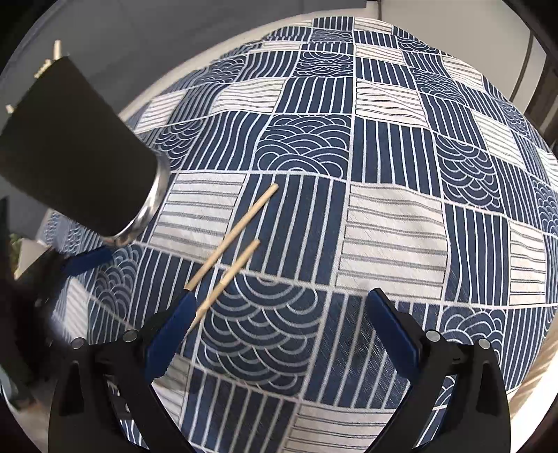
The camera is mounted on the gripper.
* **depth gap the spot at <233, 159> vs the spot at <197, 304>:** 4 centimeters.
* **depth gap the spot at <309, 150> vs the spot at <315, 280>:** 3 centimeters.
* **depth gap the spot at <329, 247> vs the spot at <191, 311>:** 3 centimeters.
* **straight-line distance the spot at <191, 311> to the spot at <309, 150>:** 14 centimeters.
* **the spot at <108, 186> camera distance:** 13 centimeters.
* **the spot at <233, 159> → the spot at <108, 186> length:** 11 centimeters.
